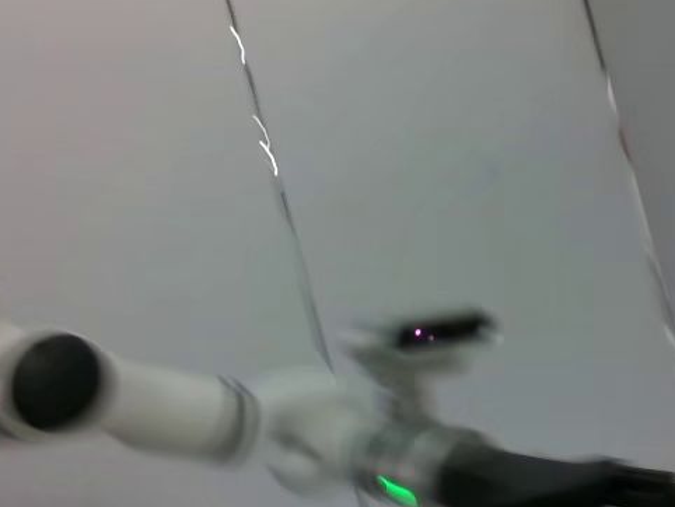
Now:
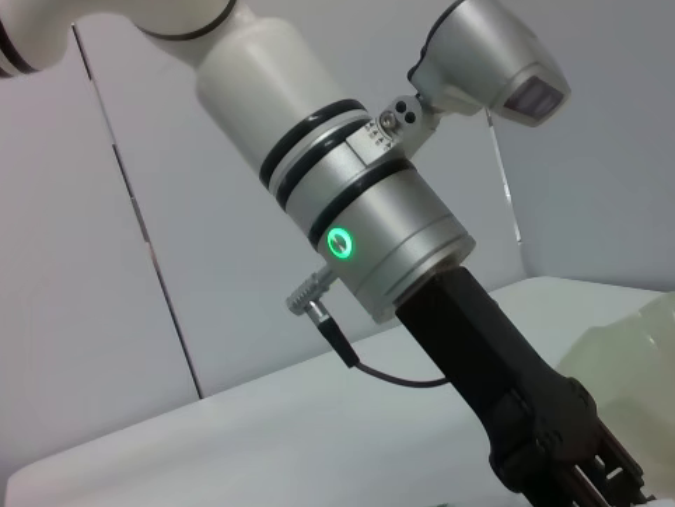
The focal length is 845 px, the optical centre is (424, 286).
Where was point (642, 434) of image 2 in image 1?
out of view
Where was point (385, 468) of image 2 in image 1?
out of view
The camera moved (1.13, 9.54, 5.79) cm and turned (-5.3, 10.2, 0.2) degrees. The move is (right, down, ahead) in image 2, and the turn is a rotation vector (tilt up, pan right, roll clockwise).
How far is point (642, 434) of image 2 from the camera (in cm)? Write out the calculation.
Match in image 1: out of view, so can't triangulate
Depth ≈ 45.4 cm
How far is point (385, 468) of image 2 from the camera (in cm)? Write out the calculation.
Match in image 1: out of view, so can't triangulate
Depth ≈ 60.2 cm
